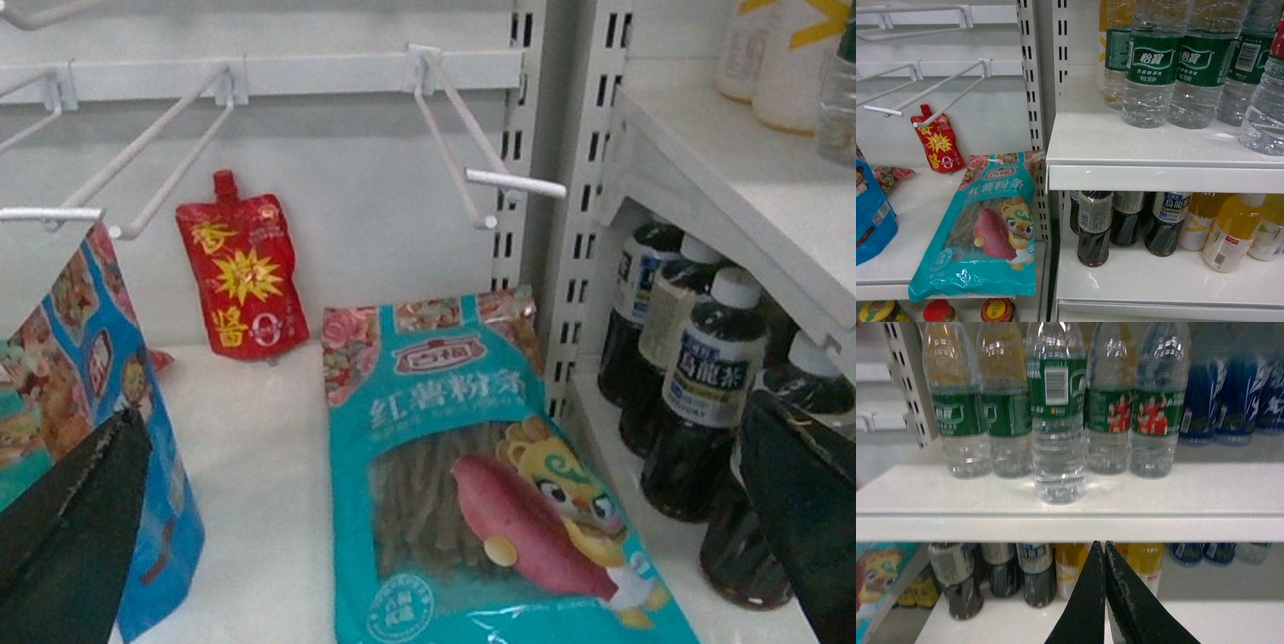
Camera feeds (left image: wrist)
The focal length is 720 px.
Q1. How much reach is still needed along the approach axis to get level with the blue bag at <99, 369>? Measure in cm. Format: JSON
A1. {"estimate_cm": 24.2}

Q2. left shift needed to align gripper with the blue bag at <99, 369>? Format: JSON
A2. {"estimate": true}

